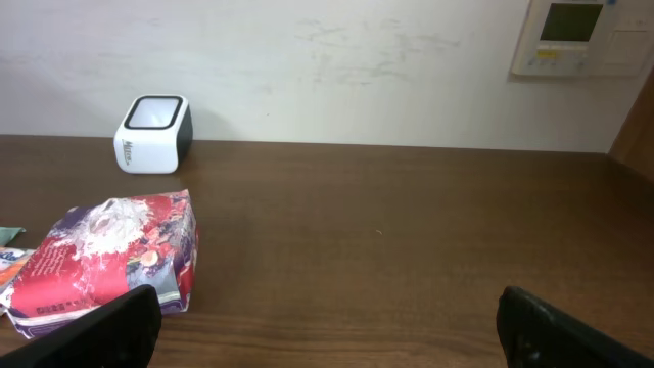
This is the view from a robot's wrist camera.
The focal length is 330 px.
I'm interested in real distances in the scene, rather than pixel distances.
### What's the length of the vector from the point at column 29, row 72 to the point at column 102, row 30? Roughly is fine.
It's about 6 inches.

### Estimate the camera's range to the point at column 111, row 254. Roughly is fine.
Estimated at 10 inches.

### Say which is nearer to the lens: the point at column 29, row 72 or the point at column 424, row 306.
The point at column 424, row 306, it seems.

### I want to know how far the point at column 424, row 306 is from the point at column 111, row 254. Roughly is fine.
Straight line: 11 inches.

### What is the distance between the camera and the point at column 102, row 30? Roughly is fine.
Its depth is about 21 inches.

### Checking: how far is the point at column 565, row 24 from my camera right now? Roughly is fine.
I'd say 21 inches.

### what is distance of the point at column 118, row 238 to the camera
Roughly is fine.
Around 11 inches.

### the depth at the point at column 452, row 306? Roughly is fine.
Around 12 inches.

